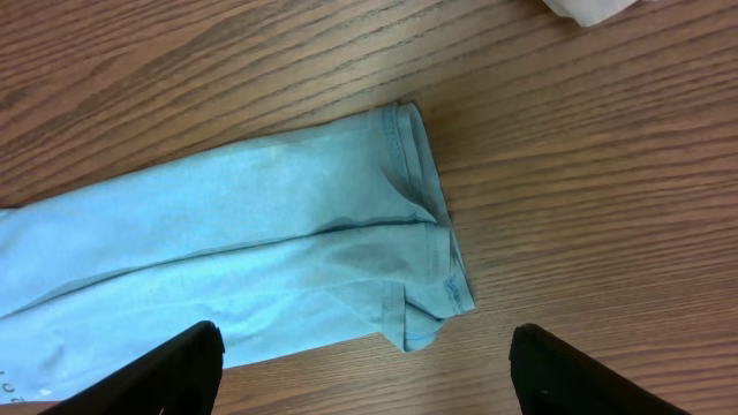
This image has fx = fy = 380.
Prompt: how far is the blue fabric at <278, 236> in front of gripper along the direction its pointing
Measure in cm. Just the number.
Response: 16.3

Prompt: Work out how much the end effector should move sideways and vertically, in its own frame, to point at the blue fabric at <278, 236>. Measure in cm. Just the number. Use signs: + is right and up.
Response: -6.4, -6.1

